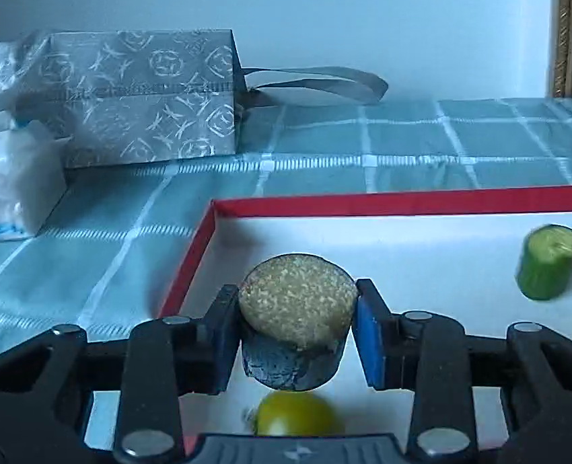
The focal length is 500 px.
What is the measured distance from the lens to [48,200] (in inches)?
15.55

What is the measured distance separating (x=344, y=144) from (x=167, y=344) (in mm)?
404

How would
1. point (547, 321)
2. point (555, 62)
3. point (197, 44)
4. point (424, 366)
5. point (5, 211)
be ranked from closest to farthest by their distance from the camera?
point (424, 366), point (547, 321), point (5, 211), point (197, 44), point (555, 62)

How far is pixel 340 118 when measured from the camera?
529 millimetres

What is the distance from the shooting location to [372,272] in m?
0.303

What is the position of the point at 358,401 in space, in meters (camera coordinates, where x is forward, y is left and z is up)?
(0.224, -0.033, -0.080)

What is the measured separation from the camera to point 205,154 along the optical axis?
1.461ft

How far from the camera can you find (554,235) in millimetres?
258

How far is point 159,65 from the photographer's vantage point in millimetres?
429

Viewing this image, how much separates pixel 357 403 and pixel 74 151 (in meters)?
0.353

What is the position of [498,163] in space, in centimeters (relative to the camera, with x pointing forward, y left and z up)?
(41.8, -18.9, 5.8)

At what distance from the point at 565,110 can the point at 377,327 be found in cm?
54.5

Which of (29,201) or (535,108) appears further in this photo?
(535,108)

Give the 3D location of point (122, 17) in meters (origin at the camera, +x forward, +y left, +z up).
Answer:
(0.680, 0.249, 0.318)

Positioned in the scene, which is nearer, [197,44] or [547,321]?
[547,321]

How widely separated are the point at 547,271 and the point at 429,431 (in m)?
0.224

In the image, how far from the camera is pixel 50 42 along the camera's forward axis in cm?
41.4

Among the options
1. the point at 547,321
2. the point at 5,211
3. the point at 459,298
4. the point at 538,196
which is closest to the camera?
the point at 547,321

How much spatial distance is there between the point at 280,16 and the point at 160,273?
487mm

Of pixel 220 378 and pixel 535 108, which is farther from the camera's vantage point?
pixel 535 108

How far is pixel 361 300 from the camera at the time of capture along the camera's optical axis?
126 millimetres

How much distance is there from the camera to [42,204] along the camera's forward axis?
0.383 meters

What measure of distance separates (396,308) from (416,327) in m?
0.177
